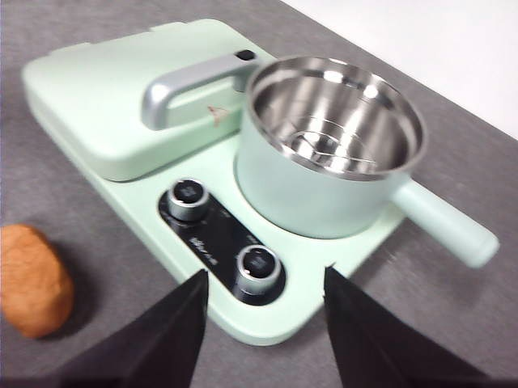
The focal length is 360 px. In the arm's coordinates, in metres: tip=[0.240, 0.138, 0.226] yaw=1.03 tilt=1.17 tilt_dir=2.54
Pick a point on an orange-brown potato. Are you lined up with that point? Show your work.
Orange-brown potato: pixel (36, 301)
Spot straight below the gripper: below the image
Gap right in the image ~ -0.140 m
Gap up in the image ~ 0.064 m
Image right, in the arm's axes = (cos(yaw), sin(yaw)) = (cos(1.03), sin(1.03)) = (0.515, 0.857)
Image up, in the arm's axes = (-sin(yaw), cos(yaw)) = (-0.857, 0.515)
Move = gap right * image right + gap up * image up = -0.140 * (0.515, 0.857) + 0.064 * (-0.857, 0.515) = (-0.127, -0.087) m
Goal = tip + move = (0.240, 0.138) + (-0.127, -0.087) = (0.113, 0.051) m
Distance to move = sqrt((-0.127)**2 + (-0.087)**2) = 0.154 m
Lined up (within 0.02 m)? 0.154 >= 0.02, so no
